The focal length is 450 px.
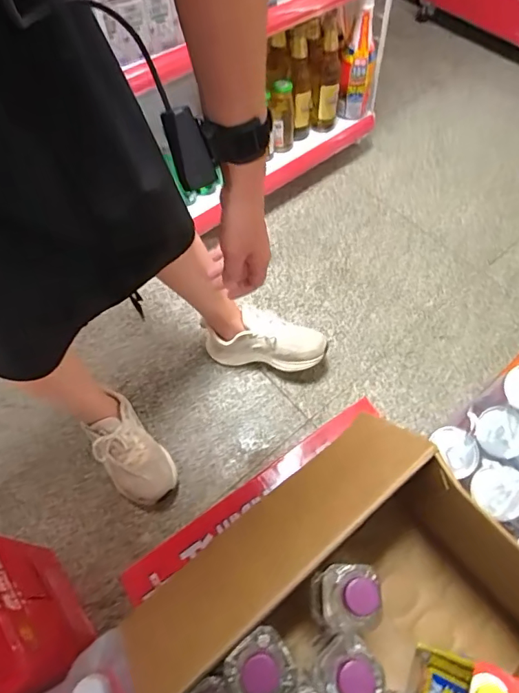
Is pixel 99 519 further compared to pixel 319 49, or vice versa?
pixel 319 49

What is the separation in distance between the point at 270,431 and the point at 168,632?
1.664 feet

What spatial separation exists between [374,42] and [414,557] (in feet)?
3.759

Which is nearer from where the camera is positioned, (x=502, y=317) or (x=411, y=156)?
(x=502, y=317)

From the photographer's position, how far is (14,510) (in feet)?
2.782

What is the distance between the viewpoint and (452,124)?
1.428 metres

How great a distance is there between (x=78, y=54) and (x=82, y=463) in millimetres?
687

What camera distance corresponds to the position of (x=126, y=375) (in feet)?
3.221

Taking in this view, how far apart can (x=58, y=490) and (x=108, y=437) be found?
0.536ft

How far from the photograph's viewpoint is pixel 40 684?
53.6 centimetres

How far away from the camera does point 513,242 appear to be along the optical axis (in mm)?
1171

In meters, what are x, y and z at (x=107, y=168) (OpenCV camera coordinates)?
(-0.175, -0.206, 0.532)

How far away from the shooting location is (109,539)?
819 mm

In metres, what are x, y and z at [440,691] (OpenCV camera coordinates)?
(0.172, 0.326, 0.416)

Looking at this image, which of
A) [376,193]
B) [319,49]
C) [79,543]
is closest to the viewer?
[79,543]

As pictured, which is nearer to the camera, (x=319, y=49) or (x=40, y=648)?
(x=40, y=648)

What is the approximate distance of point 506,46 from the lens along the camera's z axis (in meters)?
1.543

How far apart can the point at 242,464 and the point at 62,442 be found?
0.353m

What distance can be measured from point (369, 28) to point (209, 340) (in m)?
0.827

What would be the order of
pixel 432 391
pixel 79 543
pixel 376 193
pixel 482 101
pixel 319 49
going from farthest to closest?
pixel 482 101
pixel 376 193
pixel 319 49
pixel 432 391
pixel 79 543

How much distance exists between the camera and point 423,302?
41.69 inches

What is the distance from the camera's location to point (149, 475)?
0.814m

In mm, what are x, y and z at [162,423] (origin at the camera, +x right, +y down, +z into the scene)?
(-193, 155, 922)
